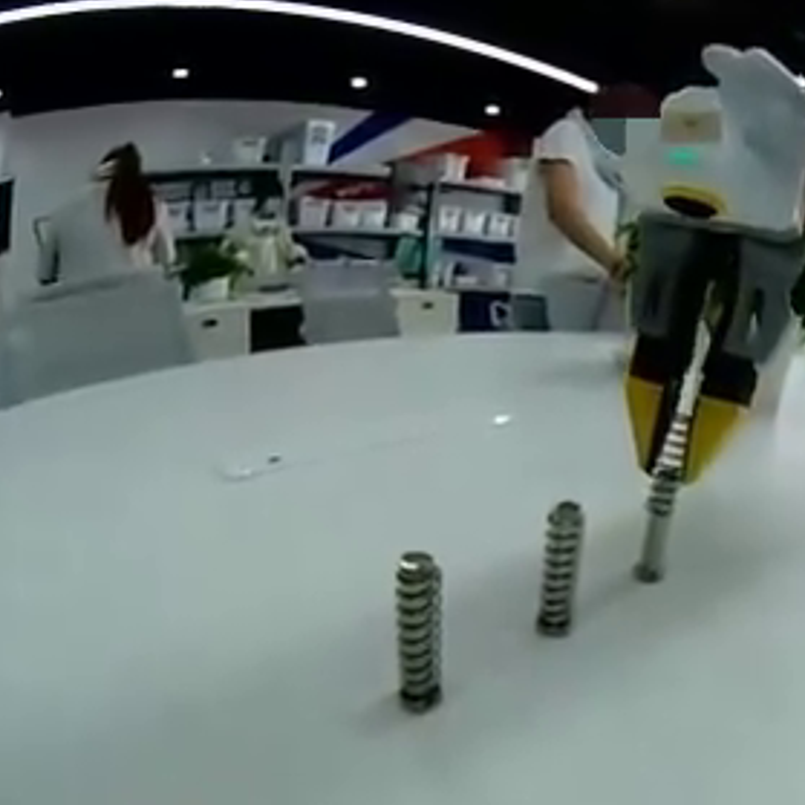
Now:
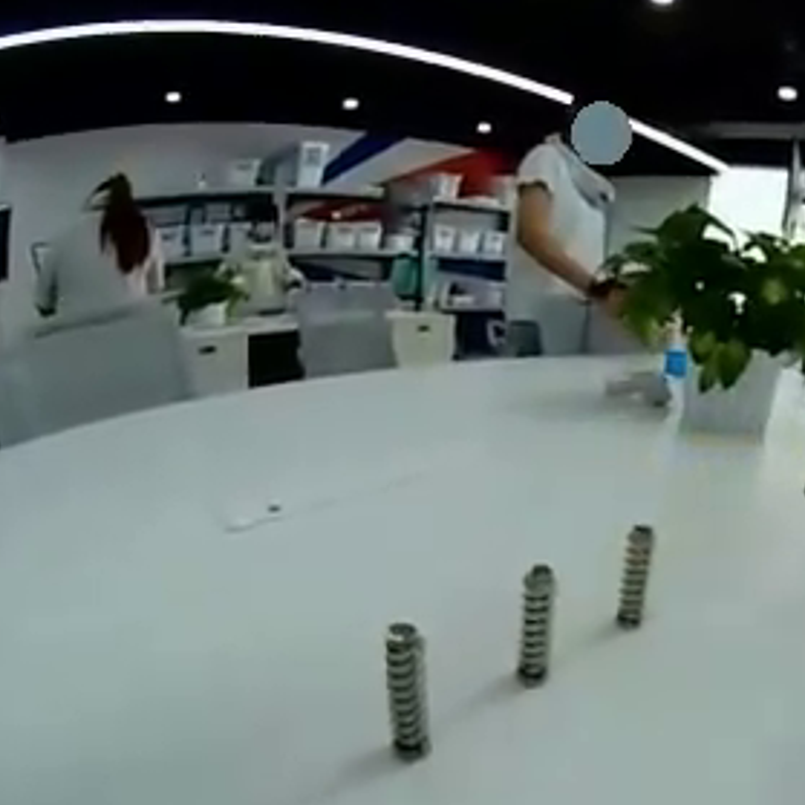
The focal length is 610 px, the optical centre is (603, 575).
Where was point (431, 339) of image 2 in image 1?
[435, 315]
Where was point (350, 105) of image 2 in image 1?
[358, 84]
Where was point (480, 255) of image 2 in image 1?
[485, 236]
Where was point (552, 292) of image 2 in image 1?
[561, 270]
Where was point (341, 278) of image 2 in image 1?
[346, 256]
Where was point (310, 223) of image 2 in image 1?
[315, 201]
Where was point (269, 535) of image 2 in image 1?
[269, 487]
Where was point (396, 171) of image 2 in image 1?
[403, 151]
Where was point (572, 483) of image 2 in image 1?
[584, 445]
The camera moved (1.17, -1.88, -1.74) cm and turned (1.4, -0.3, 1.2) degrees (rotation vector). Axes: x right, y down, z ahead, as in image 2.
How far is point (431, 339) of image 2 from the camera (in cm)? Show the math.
In image 1: (435, 315)
Lens distortion: too large to triangulate
Depth by eye ~ 310.2 cm
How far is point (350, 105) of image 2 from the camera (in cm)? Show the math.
In image 1: (358, 84)
Lens distortion: too large to triangulate
Depth by eye ~ 419.7 cm
